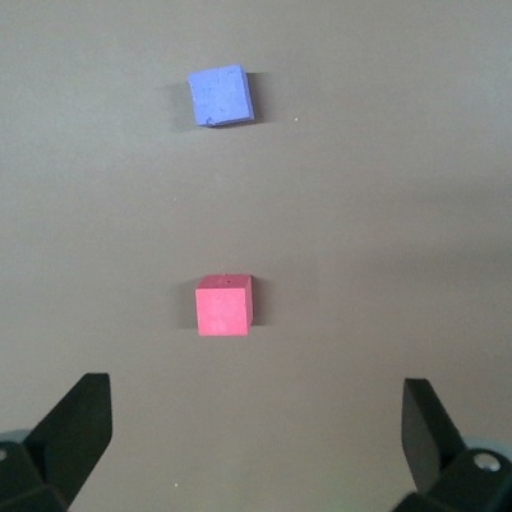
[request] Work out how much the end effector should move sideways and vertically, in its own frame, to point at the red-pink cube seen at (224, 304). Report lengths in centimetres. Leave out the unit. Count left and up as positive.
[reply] 6.8, -7.8
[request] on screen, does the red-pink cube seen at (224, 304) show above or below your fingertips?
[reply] above
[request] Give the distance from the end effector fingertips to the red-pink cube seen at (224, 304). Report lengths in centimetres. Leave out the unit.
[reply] 43.7
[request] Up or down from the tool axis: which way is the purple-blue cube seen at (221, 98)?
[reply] up
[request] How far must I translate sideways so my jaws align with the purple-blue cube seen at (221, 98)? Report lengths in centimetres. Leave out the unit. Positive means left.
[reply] 6.6
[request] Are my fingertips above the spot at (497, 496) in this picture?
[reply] yes
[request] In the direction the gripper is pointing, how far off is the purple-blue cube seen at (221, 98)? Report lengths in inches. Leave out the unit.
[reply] 16.1
